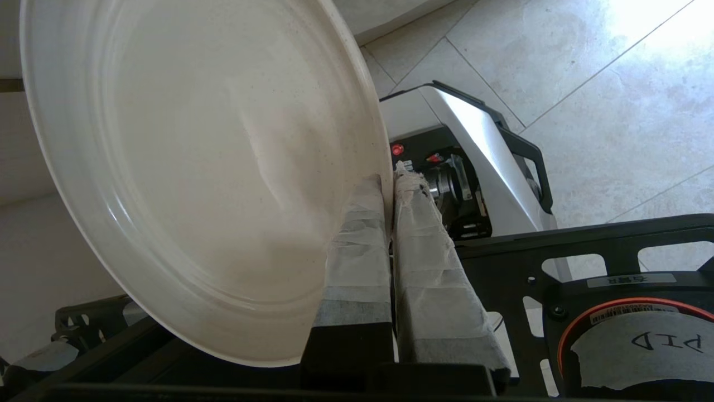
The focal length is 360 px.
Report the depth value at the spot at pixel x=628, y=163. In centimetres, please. From the lens, the spot at pixel x=628, y=163 is about 88.4 centimetres away.
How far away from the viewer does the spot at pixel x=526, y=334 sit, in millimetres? In this image, the depth of the spot at pixel x=526, y=334 is roughly 248 millimetres.
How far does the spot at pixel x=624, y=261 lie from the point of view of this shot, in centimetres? The z-distance from the camera to the spot at pixel x=624, y=261 is 21.8 centimetres.
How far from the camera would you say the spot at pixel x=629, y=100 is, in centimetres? Relative to the camera, the spot at pixel x=629, y=100 sits at a depth of 84.1 centimetres.
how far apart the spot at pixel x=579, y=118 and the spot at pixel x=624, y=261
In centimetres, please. The spot at pixel x=579, y=118 and the spot at pixel x=624, y=261 are 81.8 centimetres apart.
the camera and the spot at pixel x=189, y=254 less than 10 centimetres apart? no
